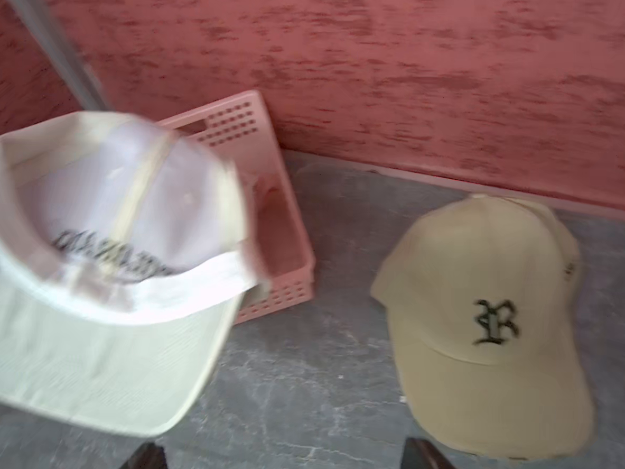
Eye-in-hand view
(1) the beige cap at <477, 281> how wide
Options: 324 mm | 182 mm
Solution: 182 mm
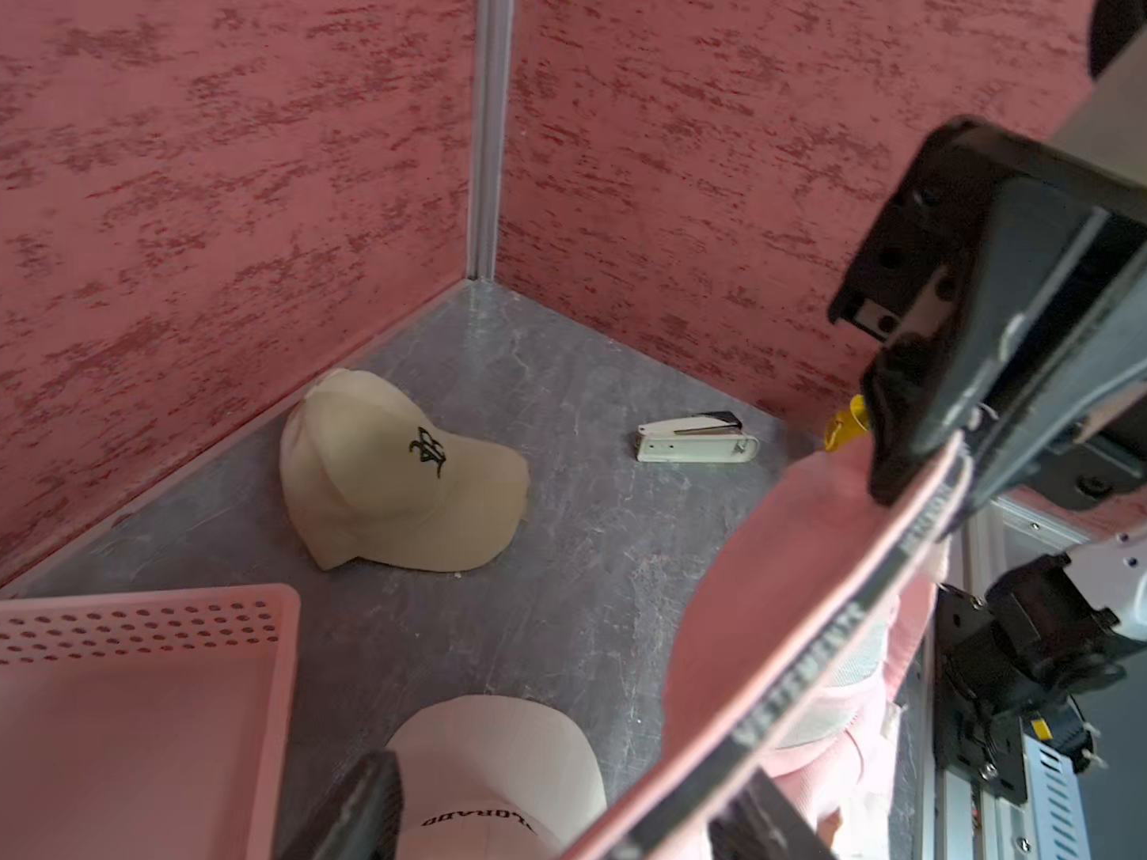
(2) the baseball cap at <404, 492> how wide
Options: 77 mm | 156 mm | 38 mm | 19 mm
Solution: 156 mm
